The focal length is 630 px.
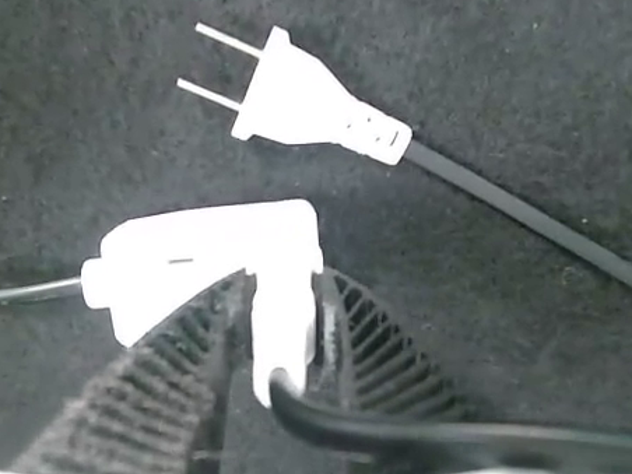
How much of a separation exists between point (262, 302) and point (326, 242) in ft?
0.117

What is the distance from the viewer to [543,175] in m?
0.148

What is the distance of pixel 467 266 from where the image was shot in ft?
0.510

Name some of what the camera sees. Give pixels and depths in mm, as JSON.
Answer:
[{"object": "loose plug", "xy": [302, 112], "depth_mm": 135}, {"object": "held plug", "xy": [204, 256], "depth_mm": 143}]

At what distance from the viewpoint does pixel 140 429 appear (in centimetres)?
9.0

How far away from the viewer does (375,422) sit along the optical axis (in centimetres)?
8.9

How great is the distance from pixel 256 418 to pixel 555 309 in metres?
0.082

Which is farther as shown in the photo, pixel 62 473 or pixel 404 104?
pixel 404 104

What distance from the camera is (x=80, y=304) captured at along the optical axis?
0.166m

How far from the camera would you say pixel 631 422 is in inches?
6.54

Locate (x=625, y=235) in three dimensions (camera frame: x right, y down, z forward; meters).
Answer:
(0.074, 0.000, 0.151)

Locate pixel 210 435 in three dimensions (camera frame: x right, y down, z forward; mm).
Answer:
(-15, 29, 94)

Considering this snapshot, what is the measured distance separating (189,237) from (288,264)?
27mm

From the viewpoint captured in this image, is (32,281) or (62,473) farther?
(32,281)

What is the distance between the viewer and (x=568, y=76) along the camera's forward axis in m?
0.141

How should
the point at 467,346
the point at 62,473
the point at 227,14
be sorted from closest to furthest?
the point at 62,473, the point at 227,14, the point at 467,346

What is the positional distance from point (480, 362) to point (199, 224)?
0.079 m

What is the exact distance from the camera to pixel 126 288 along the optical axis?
145mm
